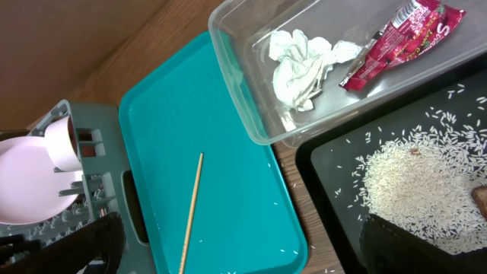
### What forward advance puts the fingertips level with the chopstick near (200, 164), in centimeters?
30.4

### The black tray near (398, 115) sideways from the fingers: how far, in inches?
right: 7.4

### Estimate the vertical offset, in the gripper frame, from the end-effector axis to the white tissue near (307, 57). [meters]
up: 0.029

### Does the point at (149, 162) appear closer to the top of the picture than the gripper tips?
Yes

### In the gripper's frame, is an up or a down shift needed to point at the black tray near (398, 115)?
down

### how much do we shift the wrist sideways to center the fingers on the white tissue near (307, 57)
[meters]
right: 0.087

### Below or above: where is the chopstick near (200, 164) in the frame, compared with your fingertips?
Above

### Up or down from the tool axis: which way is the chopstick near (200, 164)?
down

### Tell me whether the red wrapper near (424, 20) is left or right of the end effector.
right

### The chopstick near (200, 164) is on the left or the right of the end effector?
left

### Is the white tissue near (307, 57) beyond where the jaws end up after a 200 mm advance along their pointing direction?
Yes

